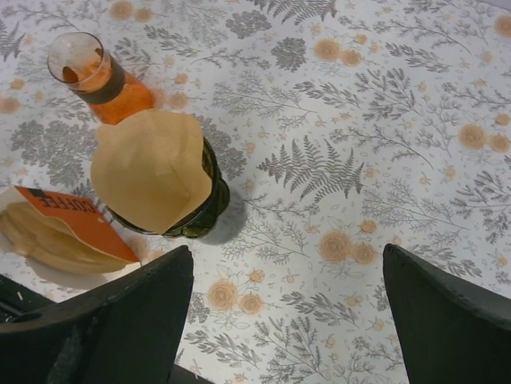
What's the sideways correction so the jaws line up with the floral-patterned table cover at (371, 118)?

Close to 12.7 centimeters to the right.

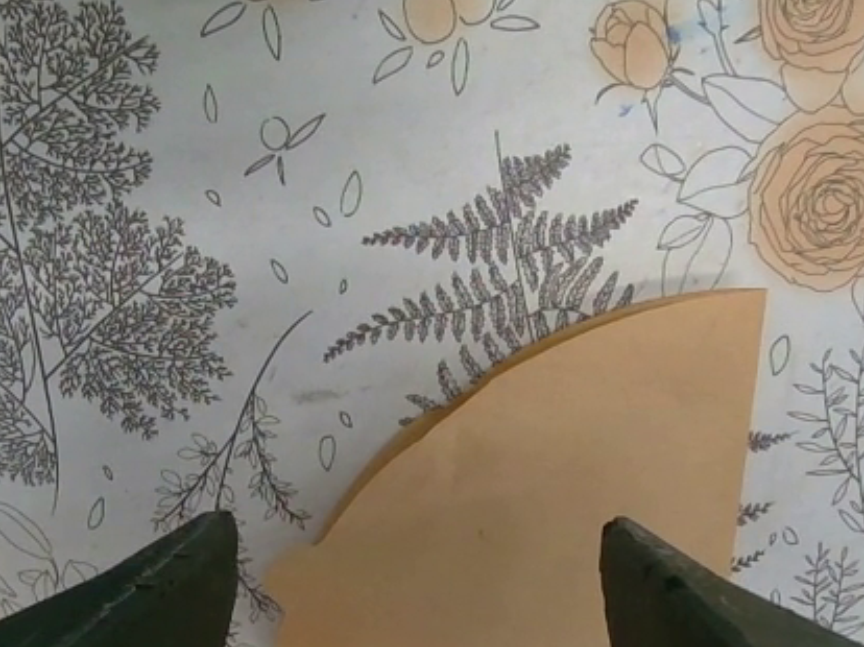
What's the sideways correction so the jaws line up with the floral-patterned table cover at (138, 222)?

Close to 6.3 centimeters to the left.

